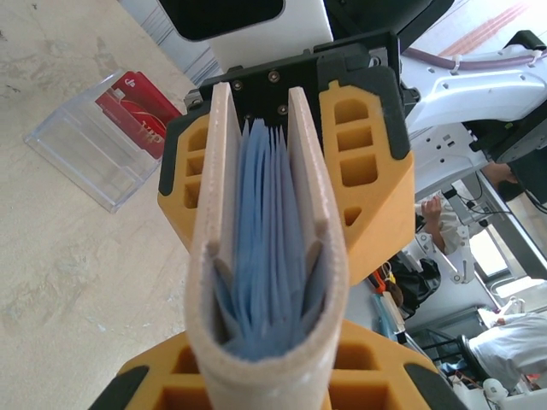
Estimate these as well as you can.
Let me know the depth of the point at (x=159, y=151). I need it in millimetres.
396 mm
Let me know the depth of the point at (x=36, y=317). I need it in millimetres.
244 mm
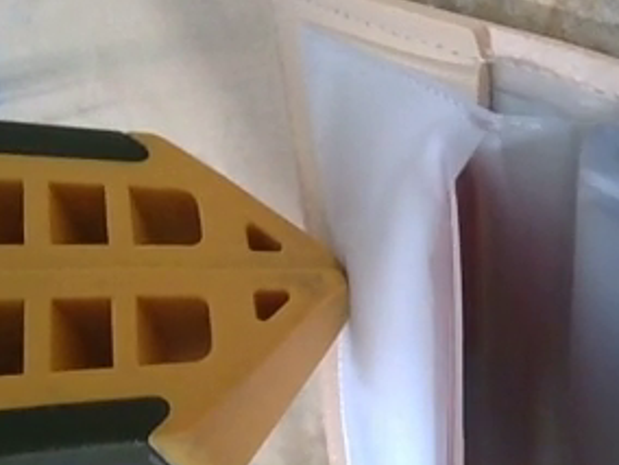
Let me know the depth of the point at (x=75, y=228). I need it in millimetres.
138 mm
Let me know the depth of the point at (x=373, y=258). I need it in millimetres.
130 mm
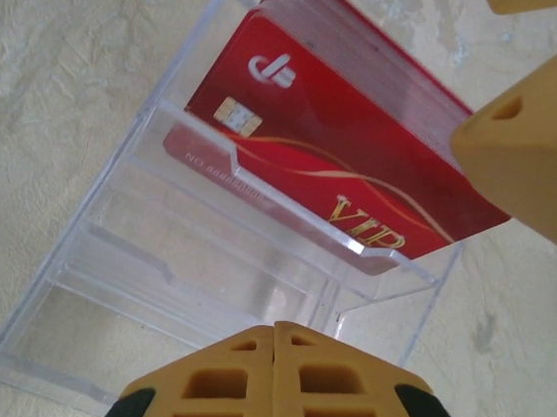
Let me know the depth of the point at (x=80, y=259). I need it in millimetres.
129 mm
Let me know the depth of the point at (x=210, y=263). I need it in millimetres.
149 mm
